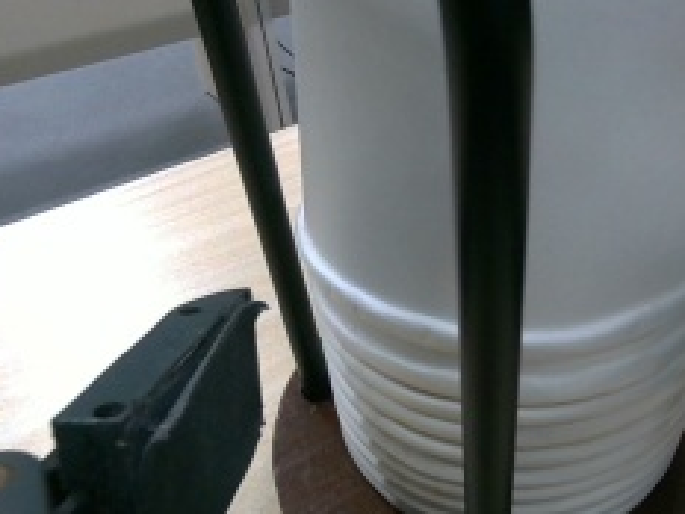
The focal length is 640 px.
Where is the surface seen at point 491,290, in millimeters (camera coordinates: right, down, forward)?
(14, 3, 57)

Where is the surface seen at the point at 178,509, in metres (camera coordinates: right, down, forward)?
(-0.018, 0.028, 0.073)

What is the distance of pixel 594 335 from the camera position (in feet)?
0.276

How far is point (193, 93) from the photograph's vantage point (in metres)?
2.108

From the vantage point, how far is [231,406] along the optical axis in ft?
0.279

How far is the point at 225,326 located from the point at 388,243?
23mm

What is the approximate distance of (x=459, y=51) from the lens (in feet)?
0.148

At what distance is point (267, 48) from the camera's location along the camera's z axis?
59.61 inches

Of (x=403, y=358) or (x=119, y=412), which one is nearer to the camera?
(x=119, y=412)

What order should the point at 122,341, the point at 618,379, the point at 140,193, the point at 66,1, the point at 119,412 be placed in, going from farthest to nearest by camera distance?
the point at 66,1 → the point at 140,193 → the point at 122,341 → the point at 618,379 → the point at 119,412

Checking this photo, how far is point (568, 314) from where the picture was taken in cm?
8.3

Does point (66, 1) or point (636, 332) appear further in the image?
point (66, 1)

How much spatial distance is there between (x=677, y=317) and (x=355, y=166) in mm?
48

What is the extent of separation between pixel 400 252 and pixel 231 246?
14.8cm

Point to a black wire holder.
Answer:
(488,220)

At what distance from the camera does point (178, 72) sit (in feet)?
7.439

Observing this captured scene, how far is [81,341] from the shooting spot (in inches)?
7.73

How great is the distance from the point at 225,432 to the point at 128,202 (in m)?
0.194
